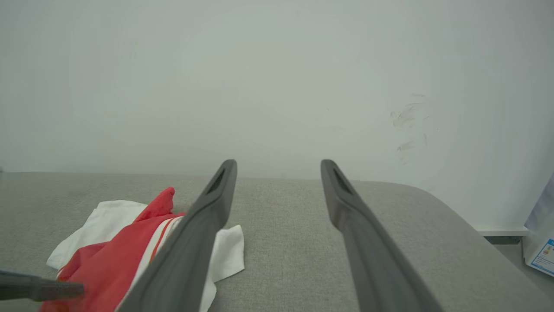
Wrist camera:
Question: From the surface at x=307, y=249, how far is the garment at pixel x=125, y=247 in centimeters?
Answer: 20.3cm.

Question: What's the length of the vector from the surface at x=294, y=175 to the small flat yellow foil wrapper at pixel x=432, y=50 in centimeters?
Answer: I can't answer that: there isn't a small flat yellow foil wrapper in the photo.

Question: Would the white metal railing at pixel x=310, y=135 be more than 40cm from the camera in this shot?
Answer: I can't find the white metal railing in this picture.

Question: i need the depth for the white wall at pixel x=277, y=78
[centimeters]
Answer: 54.9cm.

